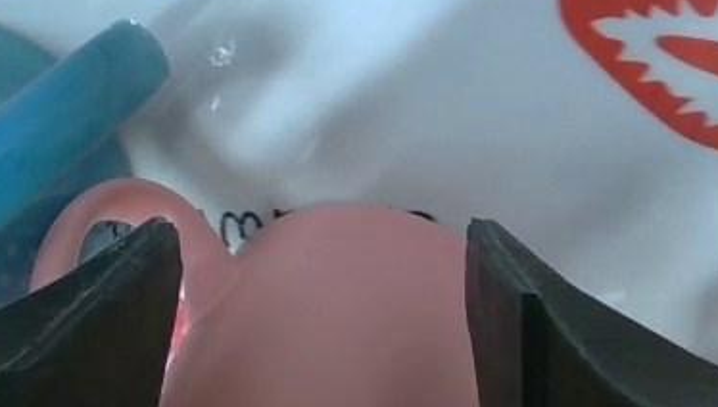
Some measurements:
- depth of the spot at pixel (233,58): 18.1 cm
- range the spot at pixel (574,121) to the spot at pixel (315,311): 6.7 cm
- depth at the spot at pixel (678,118): 16.6 cm
